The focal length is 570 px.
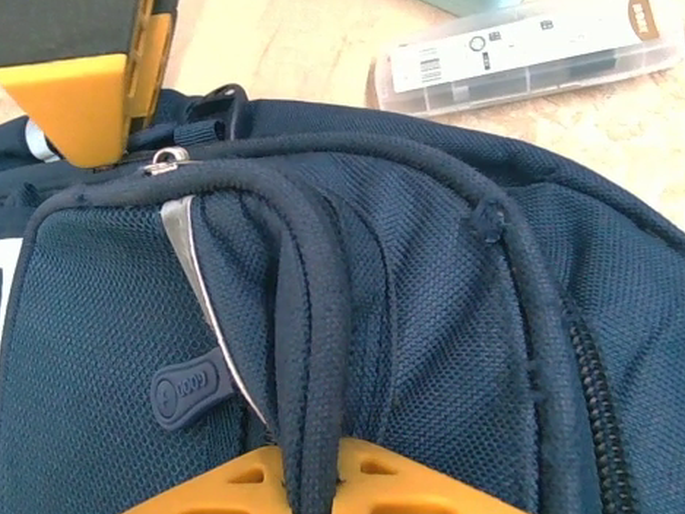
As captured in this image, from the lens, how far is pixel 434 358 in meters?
0.098

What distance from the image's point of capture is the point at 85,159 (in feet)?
0.566

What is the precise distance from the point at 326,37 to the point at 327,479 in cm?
28.2

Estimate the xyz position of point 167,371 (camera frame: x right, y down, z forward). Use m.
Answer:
(-0.036, 0.024, 0.114)

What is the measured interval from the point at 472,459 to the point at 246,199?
0.187 feet

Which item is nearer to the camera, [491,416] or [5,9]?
[491,416]

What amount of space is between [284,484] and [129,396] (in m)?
0.059

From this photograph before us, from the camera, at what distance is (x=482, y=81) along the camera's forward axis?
25.9 cm

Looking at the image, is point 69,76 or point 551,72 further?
point 551,72

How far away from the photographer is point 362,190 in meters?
0.114

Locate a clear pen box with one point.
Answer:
(529, 45)

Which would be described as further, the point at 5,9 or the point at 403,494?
the point at 5,9

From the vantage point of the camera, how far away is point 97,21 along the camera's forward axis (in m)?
0.146

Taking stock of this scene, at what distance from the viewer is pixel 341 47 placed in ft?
1.009

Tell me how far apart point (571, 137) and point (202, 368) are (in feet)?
0.684

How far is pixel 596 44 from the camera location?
249mm

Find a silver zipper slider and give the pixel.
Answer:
(167, 158)

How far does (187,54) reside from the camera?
335 mm

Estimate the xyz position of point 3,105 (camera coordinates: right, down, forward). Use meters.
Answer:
(-0.227, -0.101, 0.365)
